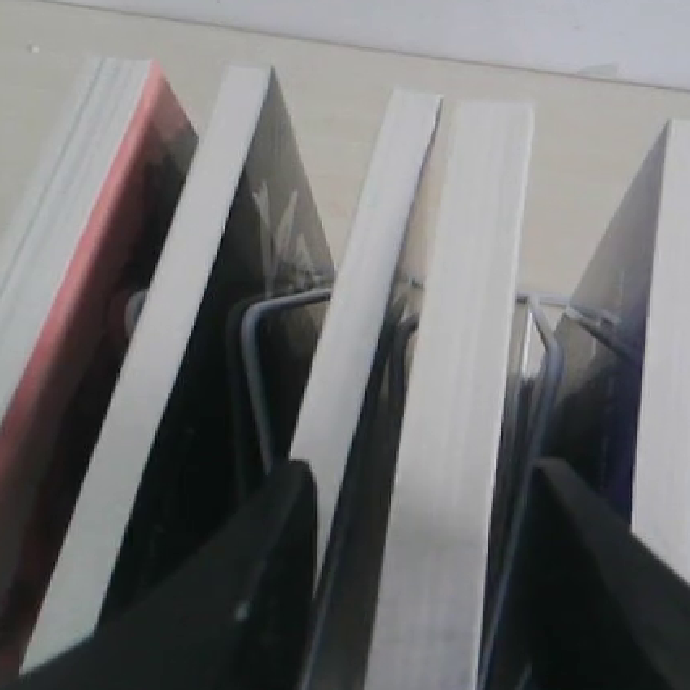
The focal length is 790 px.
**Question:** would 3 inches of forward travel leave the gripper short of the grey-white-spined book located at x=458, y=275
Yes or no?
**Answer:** No

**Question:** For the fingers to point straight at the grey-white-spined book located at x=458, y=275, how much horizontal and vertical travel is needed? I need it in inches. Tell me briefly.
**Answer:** 0.3 inches right and 0.9 inches up.

